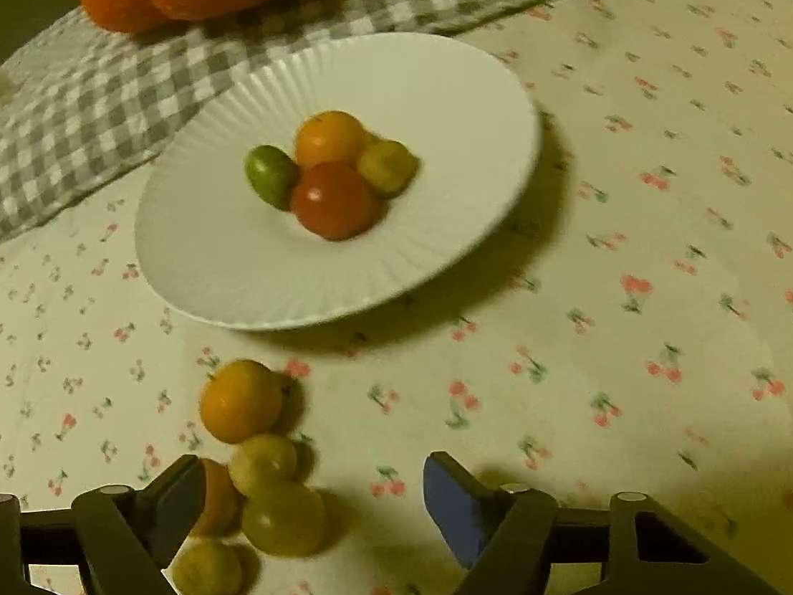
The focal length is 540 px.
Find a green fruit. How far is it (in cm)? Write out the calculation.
Position in the image: (273, 175)
Opposite edges: (261, 199), (278, 148)
Apparent size = √((278 - 261)² + (199 - 148)²) = 54 px
Actual size ≈ 2.9 cm
Distance = focal length · actual size / apparent size = 540 · 2.9 / 54 = 29.0 cm
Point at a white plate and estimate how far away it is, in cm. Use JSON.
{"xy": [226, 259], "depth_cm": 26.3}
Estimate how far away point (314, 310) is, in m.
0.20
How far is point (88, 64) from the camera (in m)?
0.42
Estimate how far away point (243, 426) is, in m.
0.21
